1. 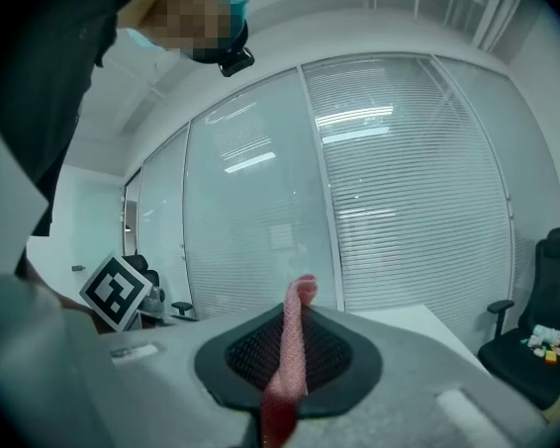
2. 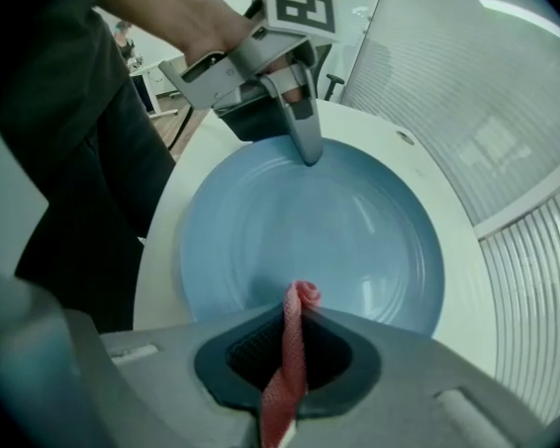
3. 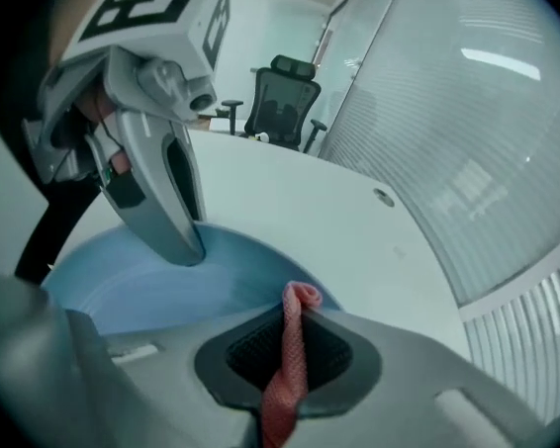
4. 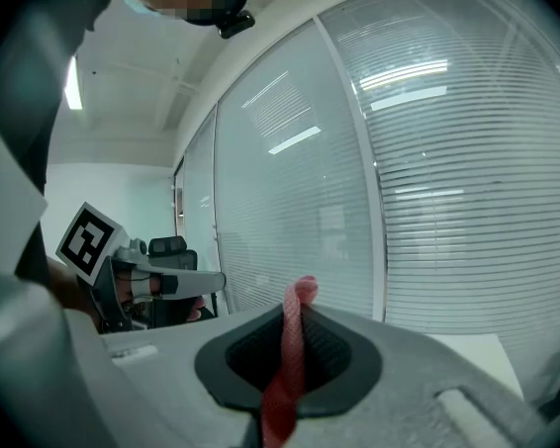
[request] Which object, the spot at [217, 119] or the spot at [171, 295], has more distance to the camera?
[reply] the spot at [217, 119]
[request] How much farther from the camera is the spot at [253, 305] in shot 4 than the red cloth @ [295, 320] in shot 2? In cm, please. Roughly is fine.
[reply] 78 cm
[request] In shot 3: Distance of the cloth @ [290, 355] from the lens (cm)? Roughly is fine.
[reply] 7 cm
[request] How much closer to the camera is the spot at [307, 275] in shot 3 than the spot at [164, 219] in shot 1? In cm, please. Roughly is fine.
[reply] 111 cm
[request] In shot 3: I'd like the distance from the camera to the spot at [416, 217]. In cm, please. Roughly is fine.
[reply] 31 cm
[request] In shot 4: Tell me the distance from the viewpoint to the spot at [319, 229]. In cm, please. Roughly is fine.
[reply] 55 cm
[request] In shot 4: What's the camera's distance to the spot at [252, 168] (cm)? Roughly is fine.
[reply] 81 cm
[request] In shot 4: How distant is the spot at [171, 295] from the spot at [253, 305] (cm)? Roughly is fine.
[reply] 86 cm
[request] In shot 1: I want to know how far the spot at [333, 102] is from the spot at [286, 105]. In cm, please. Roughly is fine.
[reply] 31 cm
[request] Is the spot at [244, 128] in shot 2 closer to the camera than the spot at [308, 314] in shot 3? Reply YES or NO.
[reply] NO
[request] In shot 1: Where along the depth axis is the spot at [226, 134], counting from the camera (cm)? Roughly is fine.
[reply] 100 cm
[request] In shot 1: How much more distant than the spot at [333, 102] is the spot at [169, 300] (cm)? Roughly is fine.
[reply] 42 cm
